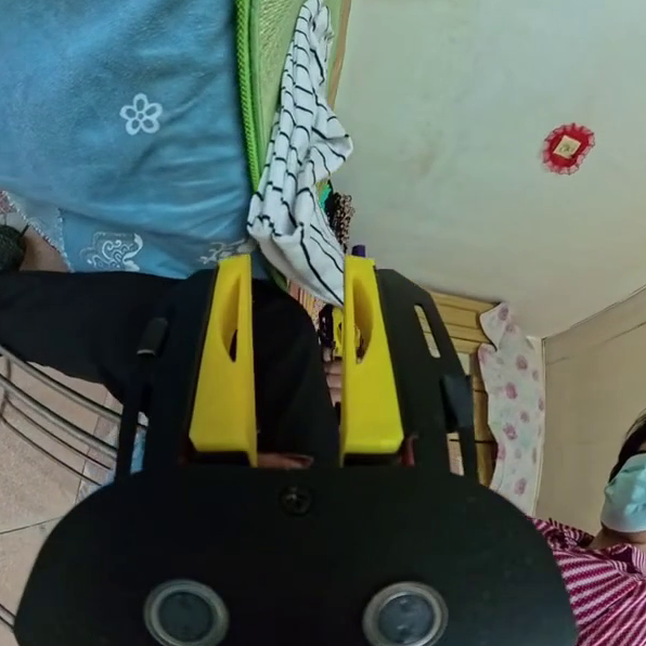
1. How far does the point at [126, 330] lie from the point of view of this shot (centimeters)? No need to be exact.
24
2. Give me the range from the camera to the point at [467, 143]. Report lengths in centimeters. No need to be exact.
104
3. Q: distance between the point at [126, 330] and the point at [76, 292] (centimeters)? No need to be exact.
9
